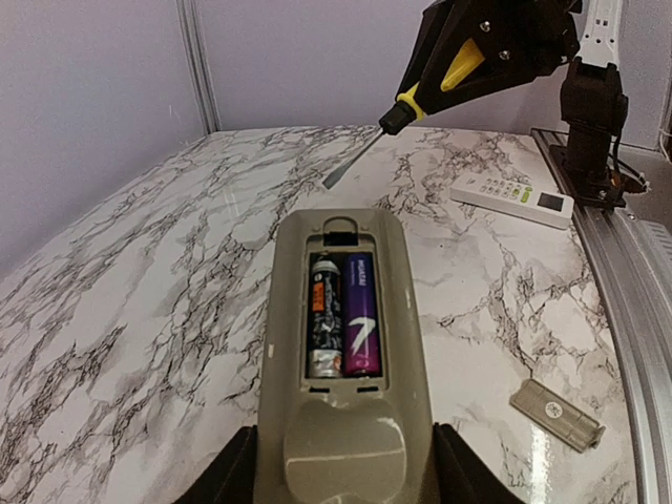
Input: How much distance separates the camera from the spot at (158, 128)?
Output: 65.5 cm
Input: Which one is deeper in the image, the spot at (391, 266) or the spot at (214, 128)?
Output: the spot at (214, 128)
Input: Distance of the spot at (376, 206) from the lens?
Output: 38.4 cm
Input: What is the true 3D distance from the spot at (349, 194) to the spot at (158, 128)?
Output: 51.0 cm
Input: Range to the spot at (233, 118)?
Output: 78.8 cm
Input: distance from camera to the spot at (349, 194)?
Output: 41.5 cm
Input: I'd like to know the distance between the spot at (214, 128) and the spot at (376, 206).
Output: 61.3 cm
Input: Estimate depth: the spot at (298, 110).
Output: 72.6 cm
